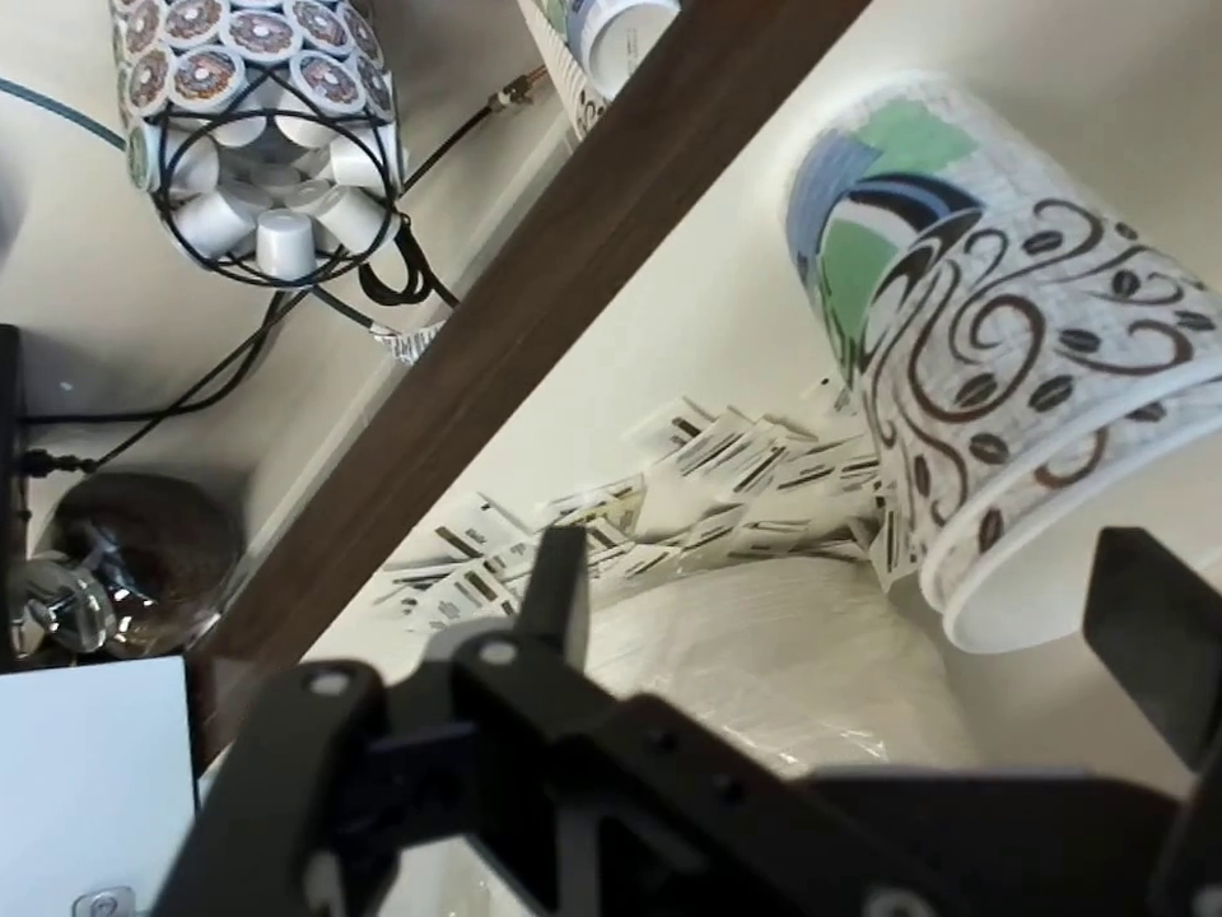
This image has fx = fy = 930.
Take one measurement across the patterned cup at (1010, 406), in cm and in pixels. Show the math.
True span ≈ 12.7 cm
Edges: (784, 236), (1216, 560)
Span in pixels = √((1216 − 784)² + (560 − 236)²) = 540 px
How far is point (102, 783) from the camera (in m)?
0.38
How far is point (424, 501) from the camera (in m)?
0.32
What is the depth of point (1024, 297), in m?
0.18
